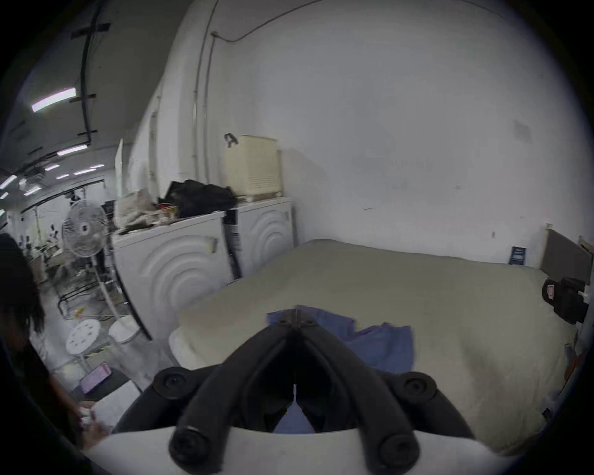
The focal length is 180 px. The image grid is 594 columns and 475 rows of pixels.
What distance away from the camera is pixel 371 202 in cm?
116.2

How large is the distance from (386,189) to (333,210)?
43.2cm

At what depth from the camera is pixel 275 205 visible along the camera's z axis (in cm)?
121.3

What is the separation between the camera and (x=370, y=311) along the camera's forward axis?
556 mm

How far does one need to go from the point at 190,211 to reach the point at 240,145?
0.638m

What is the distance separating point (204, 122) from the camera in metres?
1.397

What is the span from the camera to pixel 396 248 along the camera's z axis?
3.730 ft

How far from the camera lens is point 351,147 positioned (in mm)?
1114

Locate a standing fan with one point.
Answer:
(86, 230)

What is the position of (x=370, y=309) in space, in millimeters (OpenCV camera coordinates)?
(261, 256, 565)

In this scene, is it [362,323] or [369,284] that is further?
[369,284]

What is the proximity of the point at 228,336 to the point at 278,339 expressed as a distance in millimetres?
520

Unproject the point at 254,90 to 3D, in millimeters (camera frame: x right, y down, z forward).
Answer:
(-446, -1525, 1358)

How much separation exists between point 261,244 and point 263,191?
1.384ft

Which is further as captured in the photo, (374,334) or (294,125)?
(294,125)

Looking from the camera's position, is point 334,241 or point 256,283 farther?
point 334,241

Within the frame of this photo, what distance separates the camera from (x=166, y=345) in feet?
1.869

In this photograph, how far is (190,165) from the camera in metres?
1.402

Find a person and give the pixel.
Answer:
(18, 289)
